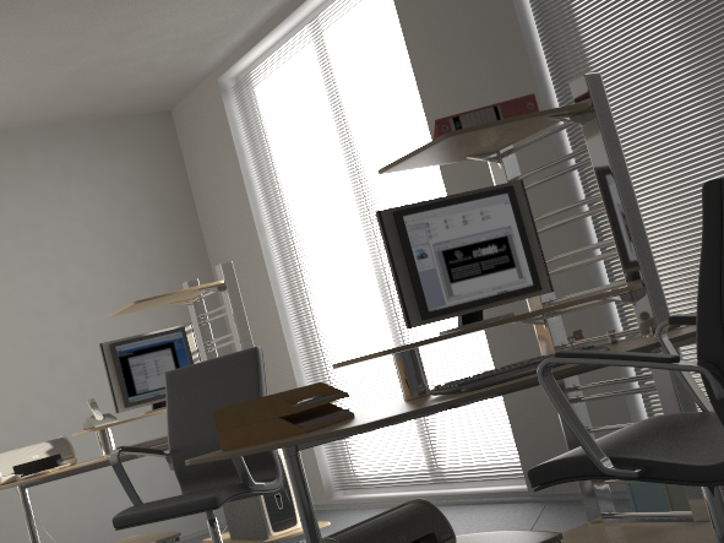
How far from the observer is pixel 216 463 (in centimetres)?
453

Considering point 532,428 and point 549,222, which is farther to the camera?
point 532,428

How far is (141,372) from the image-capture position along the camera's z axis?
18.7 feet

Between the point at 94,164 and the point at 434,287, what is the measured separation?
4710 millimetres

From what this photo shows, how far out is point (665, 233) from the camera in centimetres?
448

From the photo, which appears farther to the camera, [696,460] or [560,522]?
[560,522]

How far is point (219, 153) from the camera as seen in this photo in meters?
7.40

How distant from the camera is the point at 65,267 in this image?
7.24 meters

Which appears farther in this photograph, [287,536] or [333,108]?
[333,108]

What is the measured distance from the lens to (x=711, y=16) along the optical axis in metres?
4.13

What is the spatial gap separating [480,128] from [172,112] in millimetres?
4958

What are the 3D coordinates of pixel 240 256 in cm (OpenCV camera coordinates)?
(-83, -10, 741)

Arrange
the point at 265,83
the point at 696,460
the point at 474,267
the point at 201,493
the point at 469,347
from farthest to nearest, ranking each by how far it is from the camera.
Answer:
the point at 265,83, the point at 469,347, the point at 201,493, the point at 474,267, the point at 696,460

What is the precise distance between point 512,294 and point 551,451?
1.94 m

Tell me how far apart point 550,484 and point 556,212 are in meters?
1.39

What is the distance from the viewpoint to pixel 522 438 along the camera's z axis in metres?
5.32

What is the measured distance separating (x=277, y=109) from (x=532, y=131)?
3444mm

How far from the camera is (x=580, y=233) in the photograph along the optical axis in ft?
15.7

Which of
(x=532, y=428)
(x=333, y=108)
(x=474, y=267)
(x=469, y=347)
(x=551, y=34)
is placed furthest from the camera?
(x=333, y=108)

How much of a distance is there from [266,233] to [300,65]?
4.01 ft

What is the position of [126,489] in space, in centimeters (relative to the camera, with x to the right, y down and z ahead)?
(-95, 88, 434)

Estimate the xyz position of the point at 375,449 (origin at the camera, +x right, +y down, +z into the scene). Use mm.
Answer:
(83, 1109, 6776)

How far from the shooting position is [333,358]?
700cm
